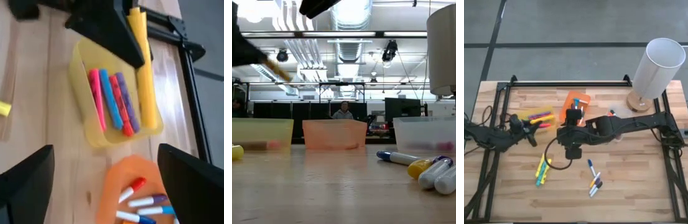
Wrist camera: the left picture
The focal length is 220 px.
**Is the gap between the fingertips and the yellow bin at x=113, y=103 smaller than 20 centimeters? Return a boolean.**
False

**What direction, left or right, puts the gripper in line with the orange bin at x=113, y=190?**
Right.

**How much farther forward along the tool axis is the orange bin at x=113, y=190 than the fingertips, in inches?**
7.9 inches.

